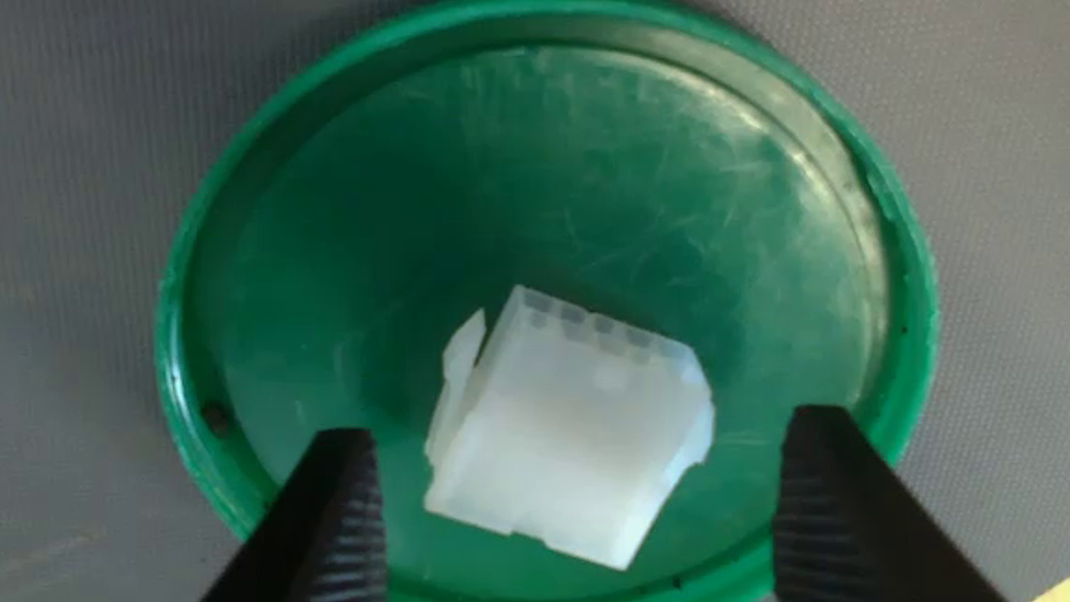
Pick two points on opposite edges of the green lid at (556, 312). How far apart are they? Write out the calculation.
True size ≈ 8.7 cm
Opposite edges: (156, 312), (937, 312)
Size in the image = 937 − 156 = 781 px
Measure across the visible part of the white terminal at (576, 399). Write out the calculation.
True size ≈ 2.7 cm
Opposite edges: (534, 537), (603, 316)
Size in the image = √((603 − 534)² + (537 − 316)²) = 232 px
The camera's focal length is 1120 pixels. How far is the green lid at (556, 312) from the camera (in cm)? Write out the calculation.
Depth = focal length × true size / size in the image = 1120 × 8.7 / 781 = 12.5 cm
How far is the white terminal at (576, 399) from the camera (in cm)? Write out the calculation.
Depth = focal length × true size / size in the image = 1120 × 2.7 / 232 = 13.0 cm
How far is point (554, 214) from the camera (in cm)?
12.4
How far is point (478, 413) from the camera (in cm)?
12.2
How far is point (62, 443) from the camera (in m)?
0.138
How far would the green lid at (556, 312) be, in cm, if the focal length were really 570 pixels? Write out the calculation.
Depth = focal length × true size / size in the image = 570 × 8.7 / 781 = 6.3 cm
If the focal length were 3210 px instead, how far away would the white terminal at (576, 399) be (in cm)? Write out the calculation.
Depth = focal length × true size / size in the image = 3210 × 2.7 / 232 = 37.4 cm
